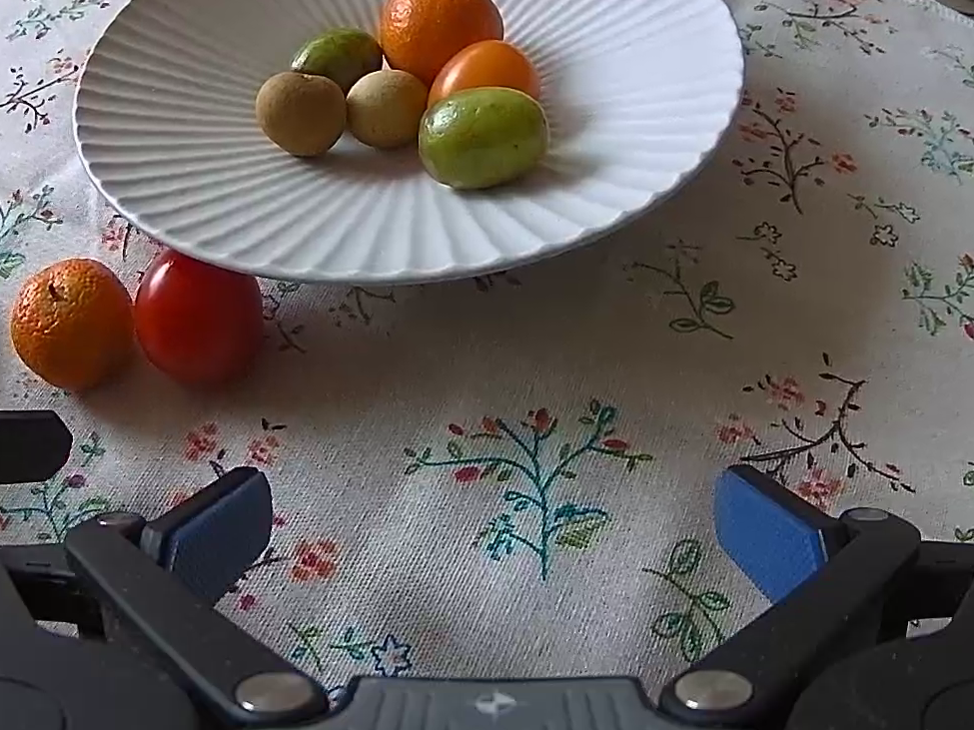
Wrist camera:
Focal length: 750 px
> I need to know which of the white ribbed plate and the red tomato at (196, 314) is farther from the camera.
The white ribbed plate.
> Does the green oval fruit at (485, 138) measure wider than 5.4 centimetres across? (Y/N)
N.
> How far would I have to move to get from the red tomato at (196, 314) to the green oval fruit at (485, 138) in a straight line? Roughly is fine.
8 centimetres.
